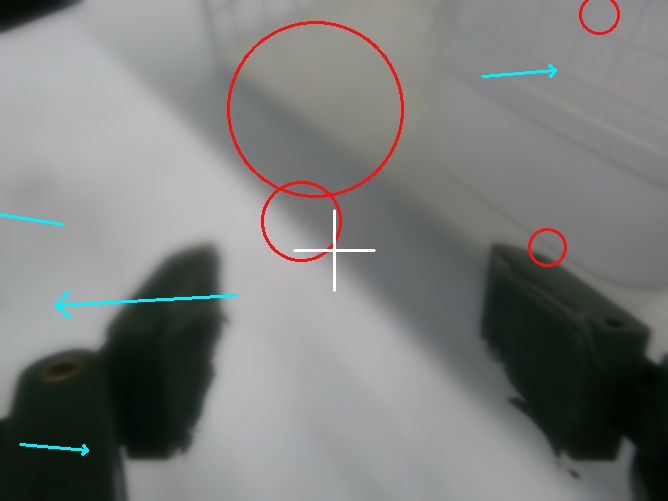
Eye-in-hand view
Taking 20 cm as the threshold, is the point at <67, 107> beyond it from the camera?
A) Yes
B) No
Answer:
A) Yes
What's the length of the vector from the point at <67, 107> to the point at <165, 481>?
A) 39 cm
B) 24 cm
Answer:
B) 24 cm
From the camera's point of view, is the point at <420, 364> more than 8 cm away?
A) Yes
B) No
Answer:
A) Yes
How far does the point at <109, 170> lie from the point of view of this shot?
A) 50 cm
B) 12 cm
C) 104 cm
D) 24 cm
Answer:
D) 24 cm
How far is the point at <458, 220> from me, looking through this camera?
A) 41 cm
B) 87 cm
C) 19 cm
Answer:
C) 19 cm
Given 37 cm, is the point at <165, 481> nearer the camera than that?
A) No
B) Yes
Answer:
B) Yes
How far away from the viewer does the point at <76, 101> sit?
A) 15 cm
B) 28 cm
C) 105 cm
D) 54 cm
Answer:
B) 28 cm
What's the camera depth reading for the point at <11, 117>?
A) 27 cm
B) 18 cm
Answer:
A) 27 cm
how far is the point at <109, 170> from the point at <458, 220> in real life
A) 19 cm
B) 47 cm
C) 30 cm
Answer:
A) 19 cm
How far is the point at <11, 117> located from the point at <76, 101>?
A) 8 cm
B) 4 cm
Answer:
B) 4 cm
